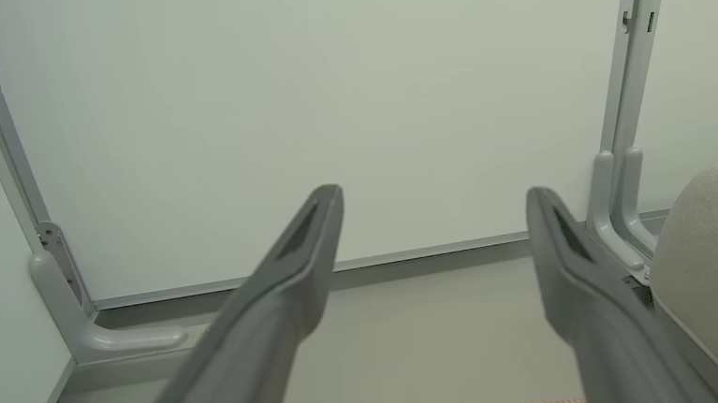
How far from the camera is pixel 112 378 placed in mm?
784

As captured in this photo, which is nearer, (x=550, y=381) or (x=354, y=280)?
(x=550, y=381)

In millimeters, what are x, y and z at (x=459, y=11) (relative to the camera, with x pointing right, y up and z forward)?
(156, 298, 689)

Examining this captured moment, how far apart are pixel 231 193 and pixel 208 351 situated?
0.732m

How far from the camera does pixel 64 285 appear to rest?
67.8 centimetres

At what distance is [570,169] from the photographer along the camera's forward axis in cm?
84.6

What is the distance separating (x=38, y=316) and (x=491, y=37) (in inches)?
30.02

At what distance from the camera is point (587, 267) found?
0.079m

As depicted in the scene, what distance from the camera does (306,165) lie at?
774 mm

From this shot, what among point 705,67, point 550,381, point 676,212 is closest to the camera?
point 676,212

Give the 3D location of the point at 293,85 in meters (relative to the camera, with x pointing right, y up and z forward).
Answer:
(-0.098, 0.178, 0.712)

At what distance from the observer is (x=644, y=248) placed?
0.830 meters

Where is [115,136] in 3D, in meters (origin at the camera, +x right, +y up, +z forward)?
(-0.355, 0.098, 0.714)

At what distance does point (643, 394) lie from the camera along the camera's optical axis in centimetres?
5.9

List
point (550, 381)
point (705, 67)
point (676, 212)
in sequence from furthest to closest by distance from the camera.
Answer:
point (705, 67) > point (550, 381) > point (676, 212)

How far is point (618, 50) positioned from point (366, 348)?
2.231ft

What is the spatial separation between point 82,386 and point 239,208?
36.8cm

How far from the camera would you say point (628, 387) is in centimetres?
6.1

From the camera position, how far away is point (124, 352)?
28.68 inches

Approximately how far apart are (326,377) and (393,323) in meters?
0.151

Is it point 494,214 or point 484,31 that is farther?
point 494,214

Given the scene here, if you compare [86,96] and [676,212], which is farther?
[86,96]

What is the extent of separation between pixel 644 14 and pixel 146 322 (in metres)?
1.051
